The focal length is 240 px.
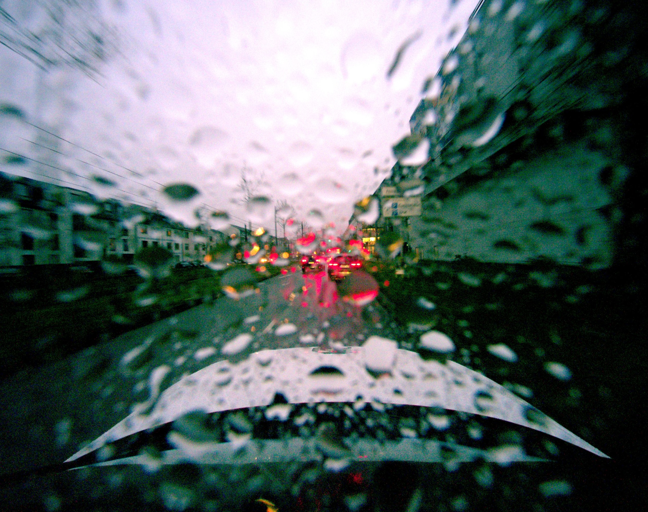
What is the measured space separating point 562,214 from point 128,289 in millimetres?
24926

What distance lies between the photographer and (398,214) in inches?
480

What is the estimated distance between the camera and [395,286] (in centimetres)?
940

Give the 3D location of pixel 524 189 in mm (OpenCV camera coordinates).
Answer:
(14639, -4781, 18136)

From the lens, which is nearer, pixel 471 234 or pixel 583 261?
pixel 583 261

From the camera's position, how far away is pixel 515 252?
1919 centimetres

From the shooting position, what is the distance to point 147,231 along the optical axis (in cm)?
5008

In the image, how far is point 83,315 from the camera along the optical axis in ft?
20.0

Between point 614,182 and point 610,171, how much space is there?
2.01 feet

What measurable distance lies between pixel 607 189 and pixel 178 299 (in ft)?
67.6

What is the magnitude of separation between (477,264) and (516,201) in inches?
241

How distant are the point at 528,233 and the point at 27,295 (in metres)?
29.5

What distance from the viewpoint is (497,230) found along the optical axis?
69.5ft

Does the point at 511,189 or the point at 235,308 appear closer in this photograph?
the point at 235,308

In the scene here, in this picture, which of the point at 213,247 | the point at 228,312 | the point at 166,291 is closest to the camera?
the point at 228,312

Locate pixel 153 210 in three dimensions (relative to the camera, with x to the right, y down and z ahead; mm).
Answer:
(-42071, -10402, 58108)

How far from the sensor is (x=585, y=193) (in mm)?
13792

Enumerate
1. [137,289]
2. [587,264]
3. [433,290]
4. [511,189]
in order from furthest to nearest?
[511,189]
[587,264]
[137,289]
[433,290]

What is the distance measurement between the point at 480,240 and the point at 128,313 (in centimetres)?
2657

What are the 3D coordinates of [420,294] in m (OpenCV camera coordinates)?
(2.88, 1.25, 7.62)

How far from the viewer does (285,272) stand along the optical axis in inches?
886

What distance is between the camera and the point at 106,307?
716cm

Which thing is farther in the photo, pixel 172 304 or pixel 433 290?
pixel 433 290
